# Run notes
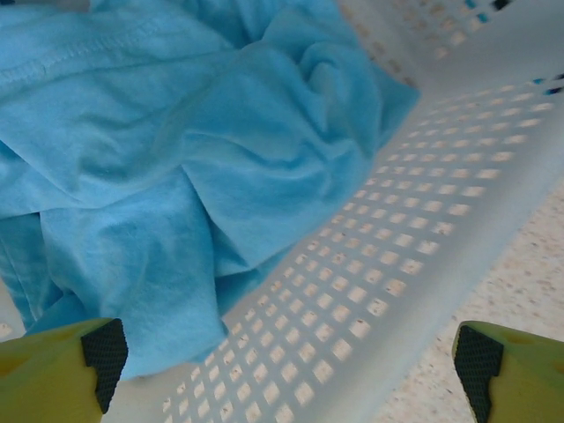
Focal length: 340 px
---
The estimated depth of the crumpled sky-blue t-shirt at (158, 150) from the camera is 13.6 centimetres.
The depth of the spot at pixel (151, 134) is 14.5 centimetres.
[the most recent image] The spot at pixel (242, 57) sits 14.9 centimetres from the camera.
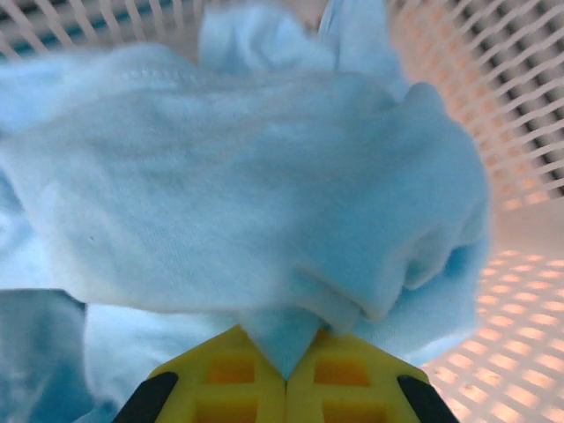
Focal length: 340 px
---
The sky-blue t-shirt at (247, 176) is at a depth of 8.0 centimetres.
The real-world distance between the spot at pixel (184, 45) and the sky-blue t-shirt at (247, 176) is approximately 14.8 centimetres.
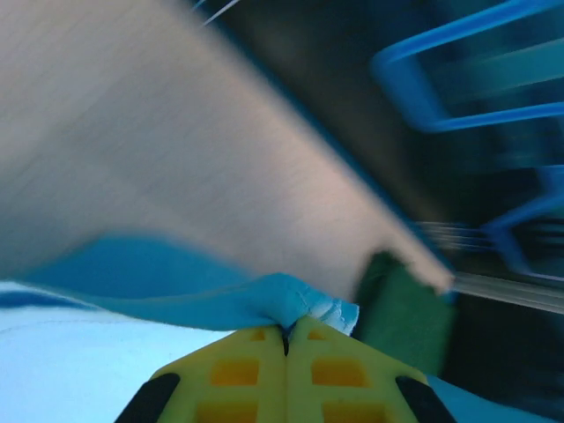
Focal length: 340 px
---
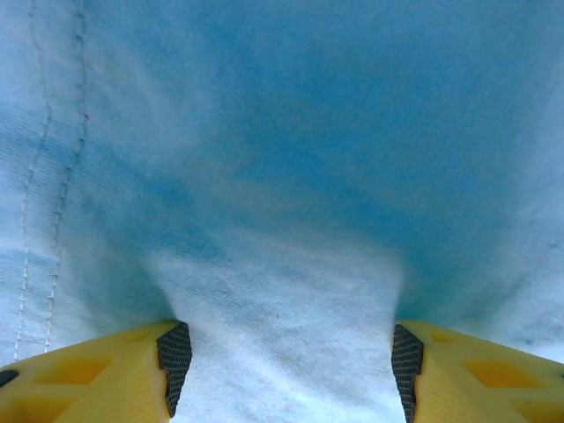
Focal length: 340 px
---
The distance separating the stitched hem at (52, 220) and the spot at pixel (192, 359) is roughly 5.1 centimetres.
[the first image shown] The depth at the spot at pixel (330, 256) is 17.1 centimetres.
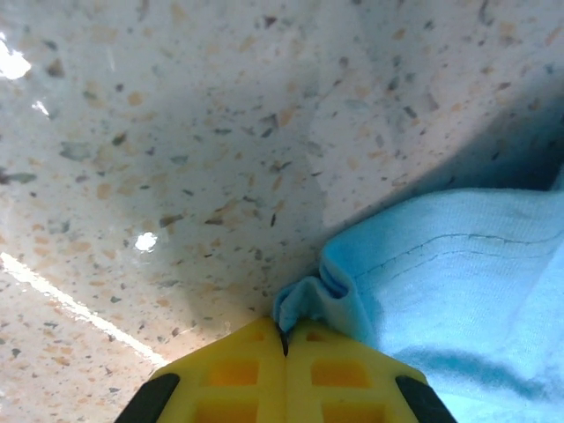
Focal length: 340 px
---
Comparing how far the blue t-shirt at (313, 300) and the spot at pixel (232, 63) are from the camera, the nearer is the spot at pixel (232, 63).
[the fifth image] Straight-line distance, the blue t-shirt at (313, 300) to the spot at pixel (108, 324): 4.9 centimetres.
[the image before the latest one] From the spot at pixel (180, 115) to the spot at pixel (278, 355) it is 6.7 centimetres.
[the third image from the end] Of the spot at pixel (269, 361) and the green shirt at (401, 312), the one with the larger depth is the green shirt at (401, 312).
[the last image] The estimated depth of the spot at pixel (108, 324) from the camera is 8.0 centimetres.
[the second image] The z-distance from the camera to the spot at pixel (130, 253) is 7.9 centimetres.
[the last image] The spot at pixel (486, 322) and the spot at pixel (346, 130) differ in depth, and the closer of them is the spot at pixel (346, 130).
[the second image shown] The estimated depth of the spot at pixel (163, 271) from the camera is 7.7 centimetres.
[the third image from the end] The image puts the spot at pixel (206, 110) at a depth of 37.5 centimetres.
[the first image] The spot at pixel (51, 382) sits 6.6 centimetres from the camera.
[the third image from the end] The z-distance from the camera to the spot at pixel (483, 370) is 72.5 centimetres.
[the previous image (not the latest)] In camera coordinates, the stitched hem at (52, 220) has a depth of 7.8 centimetres.
